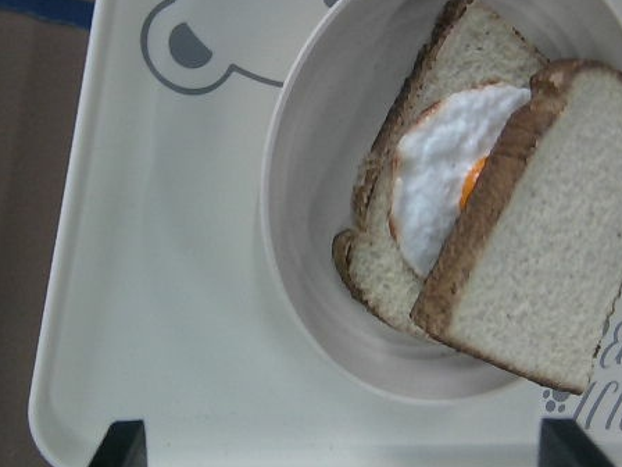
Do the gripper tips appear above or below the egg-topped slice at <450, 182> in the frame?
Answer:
Below
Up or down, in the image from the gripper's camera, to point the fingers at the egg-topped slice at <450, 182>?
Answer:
Up
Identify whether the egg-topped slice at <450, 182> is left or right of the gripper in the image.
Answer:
Right
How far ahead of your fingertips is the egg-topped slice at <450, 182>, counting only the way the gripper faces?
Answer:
9.9 cm
